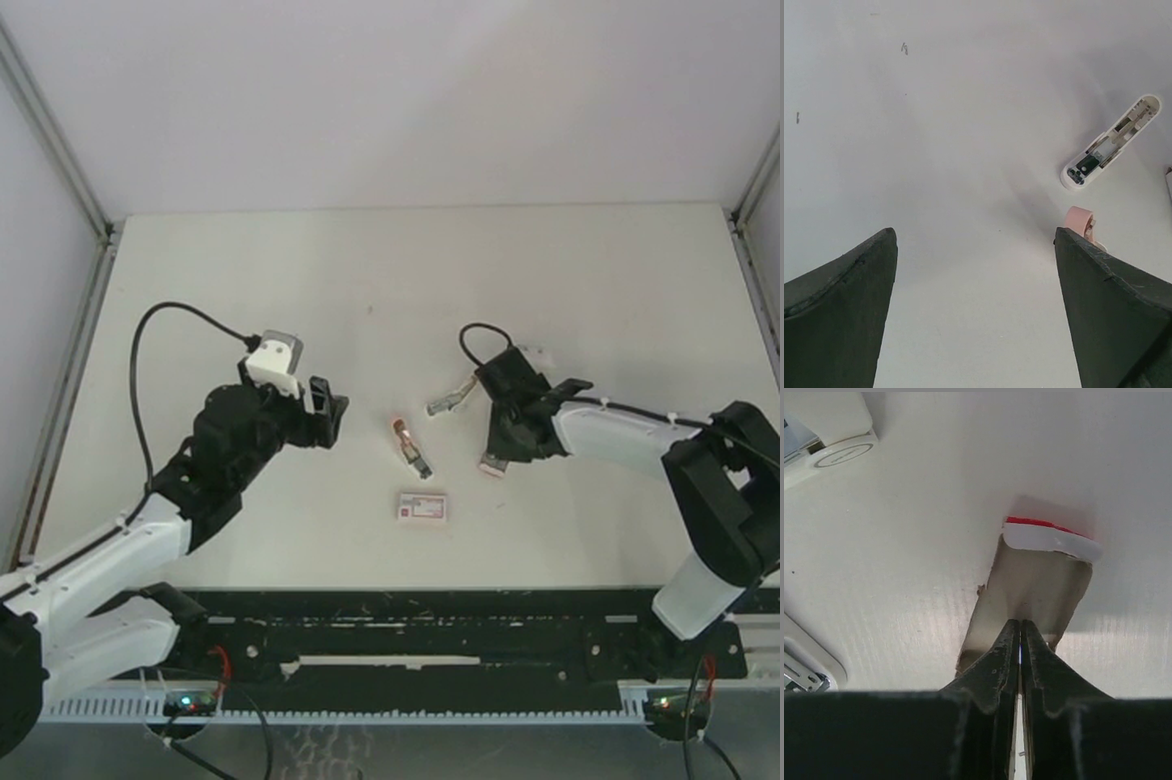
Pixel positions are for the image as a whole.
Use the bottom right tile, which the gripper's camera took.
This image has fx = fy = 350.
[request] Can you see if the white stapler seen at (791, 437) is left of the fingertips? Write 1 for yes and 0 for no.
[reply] 1
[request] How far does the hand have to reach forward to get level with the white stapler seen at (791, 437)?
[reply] The forward offset of the white stapler seen at (791, 437) from the gripper's fingertips along the gripper's axis is 4 cm.
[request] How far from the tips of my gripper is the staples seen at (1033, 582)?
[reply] The gap between the jaw tips and the staples seen at (1033, 582) is about 2 cm.
